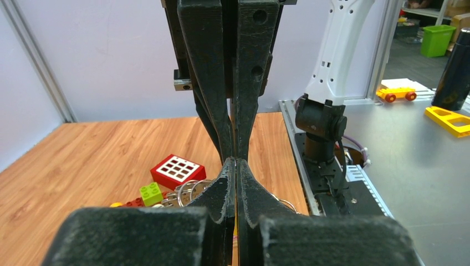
How far forward until the jaws are level with the green toy brick at pixel (x=150, y=194)? Use a full sentence. -> The along-axis distance from the fingertips to the green toy brick at pixel (x=150, y=194) works out to 10.2 centimetres.
Is the green toy brick at pixel (x=150, y=194) to the gripper's left or to its right? Use a full sentence. -> To grasp the green toy brick at pixel (x=150, y=194), the jaws have to slide left.
